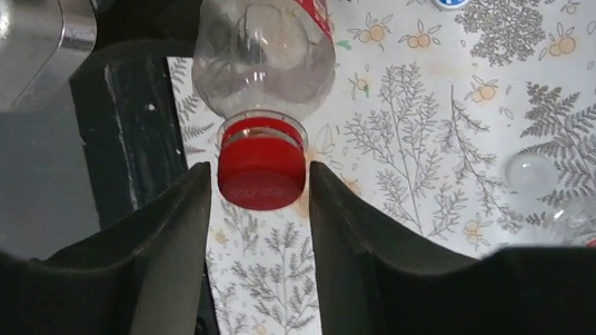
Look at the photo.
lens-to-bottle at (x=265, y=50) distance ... 17.0 centimetres.
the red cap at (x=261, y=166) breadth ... 2.8 centimetres.
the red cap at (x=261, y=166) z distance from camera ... 13.6 centimetres.
